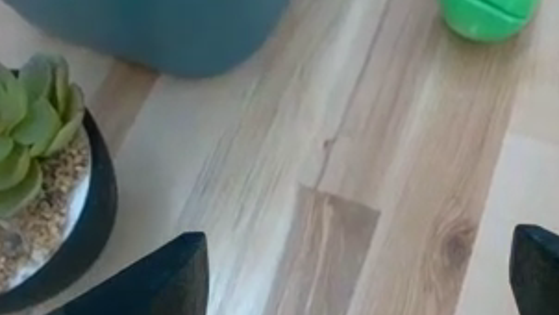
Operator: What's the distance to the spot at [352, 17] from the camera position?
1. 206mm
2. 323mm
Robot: 2
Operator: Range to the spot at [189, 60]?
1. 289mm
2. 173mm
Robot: 1
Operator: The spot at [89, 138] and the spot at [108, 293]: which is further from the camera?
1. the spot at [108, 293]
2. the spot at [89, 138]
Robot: 2
